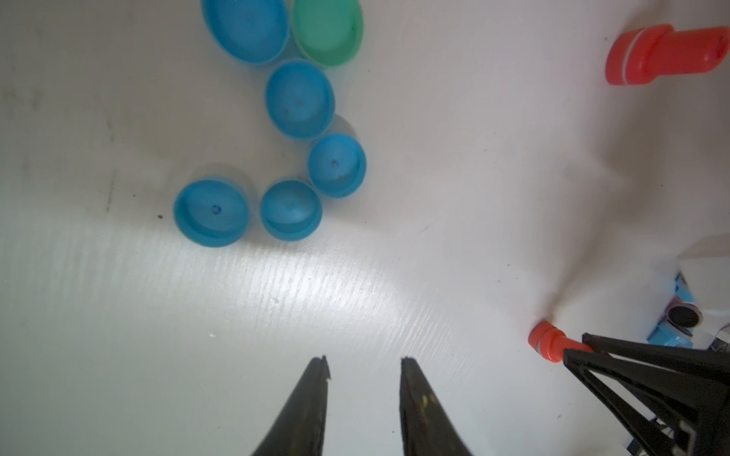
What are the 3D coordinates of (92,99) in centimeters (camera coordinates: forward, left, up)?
(8.2, 8.8, 3.8)

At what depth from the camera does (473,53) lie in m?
0.119

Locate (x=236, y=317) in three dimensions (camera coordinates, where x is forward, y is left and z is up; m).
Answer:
(0.126, 0.063, -0.042)

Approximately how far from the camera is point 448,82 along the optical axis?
12.0 centimetres

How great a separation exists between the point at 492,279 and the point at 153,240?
7.67 inches

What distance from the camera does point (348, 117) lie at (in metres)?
0.111

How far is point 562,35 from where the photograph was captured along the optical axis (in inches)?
5.16

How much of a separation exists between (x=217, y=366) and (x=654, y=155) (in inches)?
12.83

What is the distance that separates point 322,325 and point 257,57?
12.3 centimetres

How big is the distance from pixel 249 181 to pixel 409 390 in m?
0.094

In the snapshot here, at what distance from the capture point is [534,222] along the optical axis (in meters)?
0.174

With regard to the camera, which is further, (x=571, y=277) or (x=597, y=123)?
(x=571, y=277)

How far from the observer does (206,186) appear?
100 mm

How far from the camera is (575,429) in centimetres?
35.4

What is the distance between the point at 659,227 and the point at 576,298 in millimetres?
101

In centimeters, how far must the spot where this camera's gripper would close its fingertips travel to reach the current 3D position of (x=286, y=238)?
6.0

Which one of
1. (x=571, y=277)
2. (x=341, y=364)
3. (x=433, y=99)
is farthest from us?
(x=571, y=277)

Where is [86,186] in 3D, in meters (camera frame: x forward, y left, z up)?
(0.089, 0.097, 0.013)

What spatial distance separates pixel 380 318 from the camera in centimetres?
15.8

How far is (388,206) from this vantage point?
0.132 metres

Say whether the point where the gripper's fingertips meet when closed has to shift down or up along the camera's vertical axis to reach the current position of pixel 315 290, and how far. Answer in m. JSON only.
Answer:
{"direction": "up", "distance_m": 0.018}

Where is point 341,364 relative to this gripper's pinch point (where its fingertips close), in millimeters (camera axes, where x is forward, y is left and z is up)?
(65, 14, -31)

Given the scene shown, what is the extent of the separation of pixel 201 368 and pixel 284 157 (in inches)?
4.26

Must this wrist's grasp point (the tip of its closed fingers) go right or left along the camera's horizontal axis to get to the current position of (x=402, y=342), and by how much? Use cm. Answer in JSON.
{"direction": "right", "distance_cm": 2.6}

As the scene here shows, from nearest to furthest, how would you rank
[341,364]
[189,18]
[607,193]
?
[189,18] < [341,364] < [607,193]

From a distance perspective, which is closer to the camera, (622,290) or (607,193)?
(607,193)
